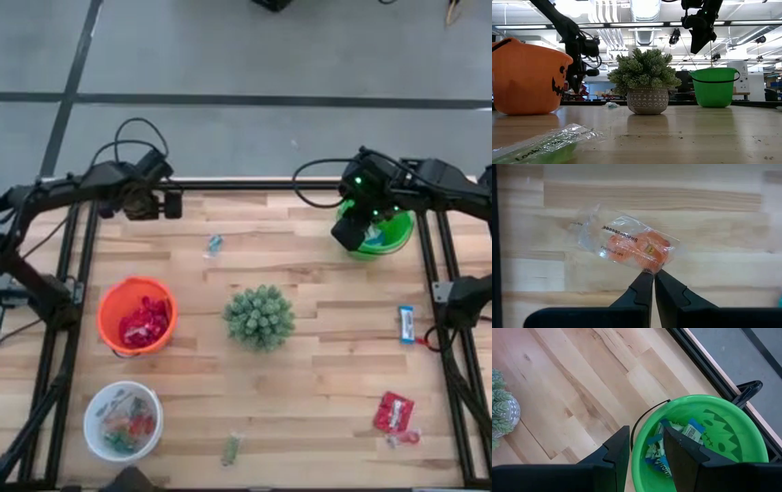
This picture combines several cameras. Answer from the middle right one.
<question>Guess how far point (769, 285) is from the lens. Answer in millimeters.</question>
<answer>In this image, the depth of point (769, 285) is roughly 166mm.</answer>
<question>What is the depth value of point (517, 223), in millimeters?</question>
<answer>From the viewpoint of this photo, point (517, 223) is 162mm away.</answer>
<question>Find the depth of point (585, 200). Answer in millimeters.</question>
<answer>Measured from the camera, point (585, 200) is 161mm away.</answer>
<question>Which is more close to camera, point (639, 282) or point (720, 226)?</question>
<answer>In this photo, of point (639, 282) and point (720, 226), the one closer to the camera is point (639, 282).</answer>
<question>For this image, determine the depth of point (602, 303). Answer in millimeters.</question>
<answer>Relative to the camera, point (602, 303) sits at a depth of 166mm.</answer>
